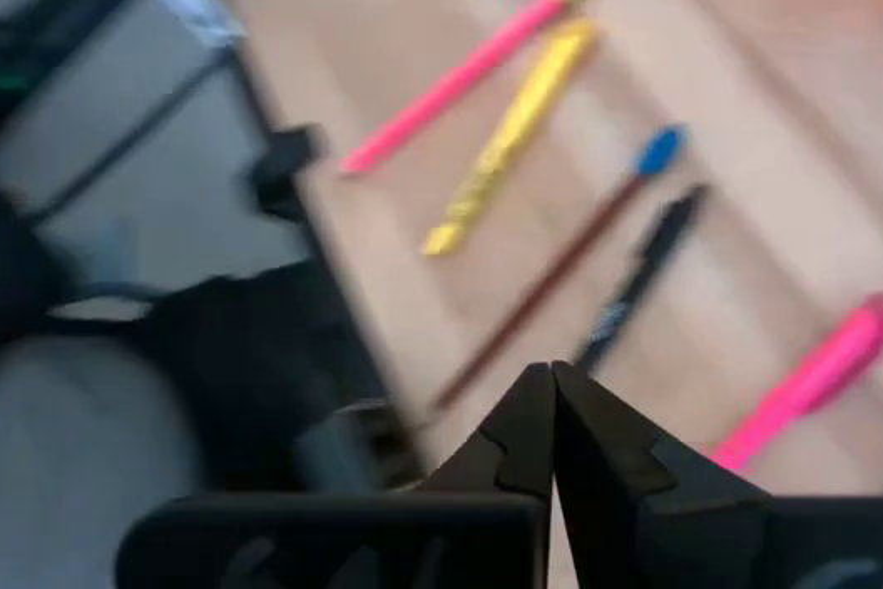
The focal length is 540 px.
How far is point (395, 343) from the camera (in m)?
0.265
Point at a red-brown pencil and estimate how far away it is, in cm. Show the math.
Location: (666, 144)
Edge pixels: (446, 409), (681, 128)
Apparent span = √((681 − 446)² + (409 − 128)²) = 366 px
True span ≈ 16.2 cm
Distance = focal length × true span ÷ apparent span = 540 × 16.2 ÷ 366 = 23.9 cm
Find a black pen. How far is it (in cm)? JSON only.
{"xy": [681, 211], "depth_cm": 22.4}
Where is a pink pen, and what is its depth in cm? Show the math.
Location: (852, 347)
Edge pixels: (796, 371), (826, 403)
Apparent span = √((826 − 796)² + (403 − 371)²) = 44 px
True span ≈ 1.6 cm
Distance = focal length × true span ÷ apparent span = 540 × 1.6 ÷ 44 = 19.6 cm
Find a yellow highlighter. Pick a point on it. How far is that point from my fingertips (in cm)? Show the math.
Where the fingertips would meet: pixel (548, 382), depth ≈ 10.9 cm
Yellow highlighter: pixel (572, 37), depth ≈ 25.5 cm
Forward = object depth − fingertip depth = 25.5 − 10.9 = 14.6 cm
Right of the fingertips ≈ 2.6 cm
Down from the fingertips ≈ -13.8 cm
Straight-line distance = √(forward² + right² + down²) = √(14.6² + 2.6² + (-13.8)²) = 20.3 cm
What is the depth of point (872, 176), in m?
0.204
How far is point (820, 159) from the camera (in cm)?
21.2
